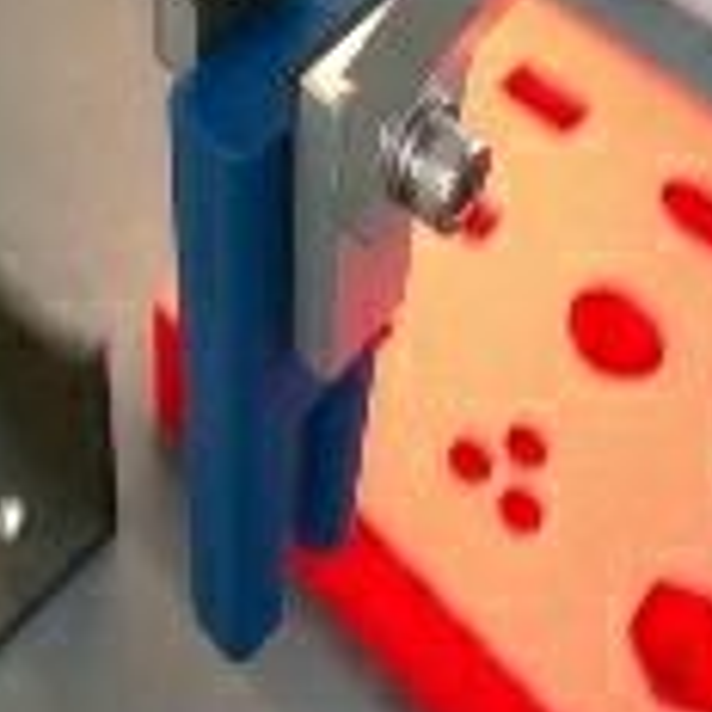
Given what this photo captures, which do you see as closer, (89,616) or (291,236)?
(291,236)

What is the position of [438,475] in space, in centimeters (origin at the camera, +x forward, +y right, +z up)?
(31.2, 2.6, -2.9)

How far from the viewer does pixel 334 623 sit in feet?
1.103

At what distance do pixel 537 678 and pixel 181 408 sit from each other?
5.99 inches

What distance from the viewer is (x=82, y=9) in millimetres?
500

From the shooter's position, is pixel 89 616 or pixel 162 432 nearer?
pixel 89 616

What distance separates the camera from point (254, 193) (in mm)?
127

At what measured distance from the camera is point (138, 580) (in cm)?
33.3

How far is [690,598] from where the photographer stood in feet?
1.002

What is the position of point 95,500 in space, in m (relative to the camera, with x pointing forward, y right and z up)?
(0.331, -0.093, -0.038)

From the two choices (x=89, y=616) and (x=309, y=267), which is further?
(x=89, y=616)

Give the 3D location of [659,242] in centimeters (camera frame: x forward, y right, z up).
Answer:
(38.5, 11.5, 3.2)

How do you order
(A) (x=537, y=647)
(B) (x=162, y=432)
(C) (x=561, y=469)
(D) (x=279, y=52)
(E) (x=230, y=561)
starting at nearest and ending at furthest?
(D) (x=279, y=52), (E) (x=230, y=561), (A) (x=537, y=647), (C) (x=561, y=469), (B) (x=162, y=432)

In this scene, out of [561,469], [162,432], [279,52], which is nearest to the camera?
[279,52]

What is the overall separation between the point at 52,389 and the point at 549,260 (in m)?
0.186

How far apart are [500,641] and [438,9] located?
20.5 cm

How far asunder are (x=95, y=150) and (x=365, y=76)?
35.7 cm

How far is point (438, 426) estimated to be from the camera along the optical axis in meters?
0.323

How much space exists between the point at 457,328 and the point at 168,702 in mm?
140

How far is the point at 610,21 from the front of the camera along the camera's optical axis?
0.553 m

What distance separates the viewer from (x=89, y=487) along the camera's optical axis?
329 mm

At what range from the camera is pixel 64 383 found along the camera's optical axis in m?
0.304

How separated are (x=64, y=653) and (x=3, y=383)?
8.2 centimetres
